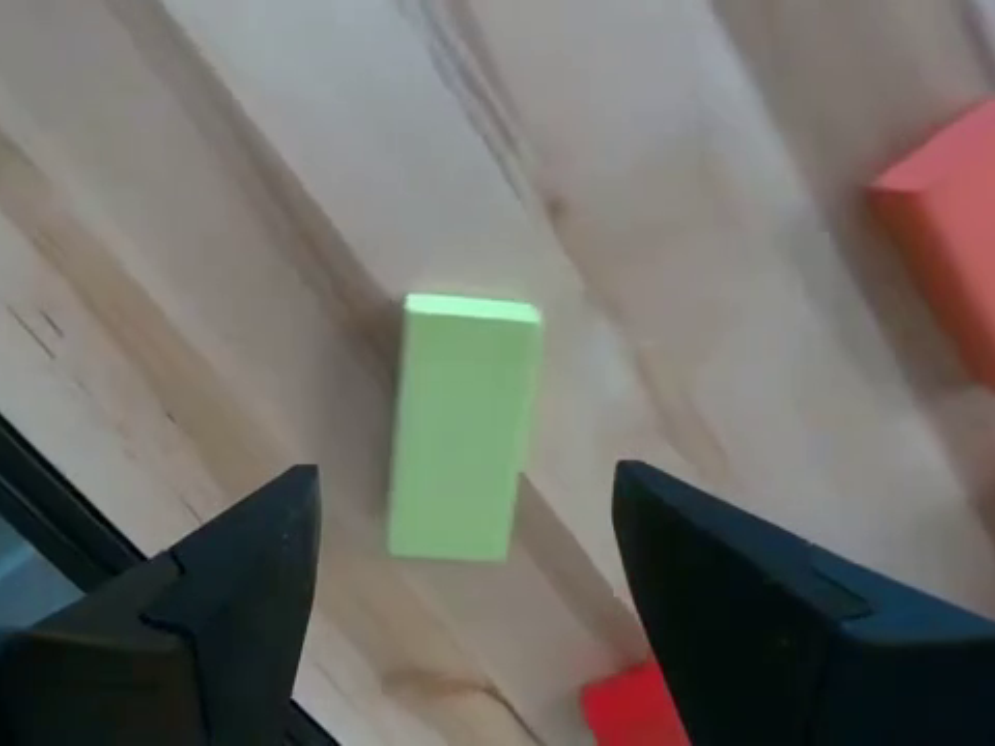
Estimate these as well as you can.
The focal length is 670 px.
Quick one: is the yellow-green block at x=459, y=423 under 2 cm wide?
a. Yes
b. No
b
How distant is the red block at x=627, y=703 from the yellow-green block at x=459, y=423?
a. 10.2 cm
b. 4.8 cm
a
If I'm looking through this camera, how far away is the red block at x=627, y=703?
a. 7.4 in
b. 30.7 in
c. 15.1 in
a
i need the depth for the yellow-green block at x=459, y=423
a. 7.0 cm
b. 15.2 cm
b
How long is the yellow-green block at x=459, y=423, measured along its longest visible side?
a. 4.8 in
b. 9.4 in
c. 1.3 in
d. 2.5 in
d
